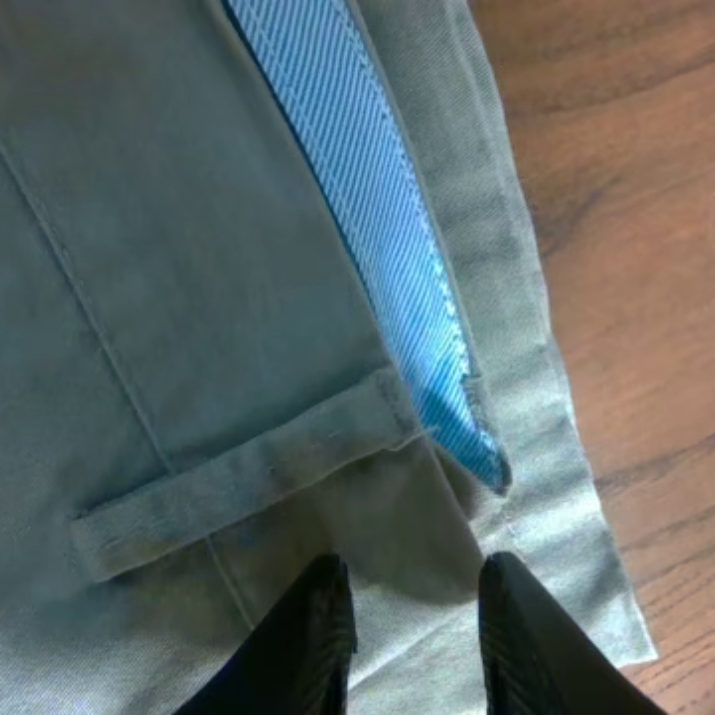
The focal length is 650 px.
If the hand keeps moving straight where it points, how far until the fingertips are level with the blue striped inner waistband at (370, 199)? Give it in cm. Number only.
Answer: 3.3
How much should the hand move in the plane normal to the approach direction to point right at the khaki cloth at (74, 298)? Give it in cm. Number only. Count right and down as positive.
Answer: [-5.0, -3.8]
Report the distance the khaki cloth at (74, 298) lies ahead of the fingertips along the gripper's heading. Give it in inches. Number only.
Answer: 0.7
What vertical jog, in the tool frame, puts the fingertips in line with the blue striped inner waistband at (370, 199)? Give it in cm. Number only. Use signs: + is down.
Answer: -5.0
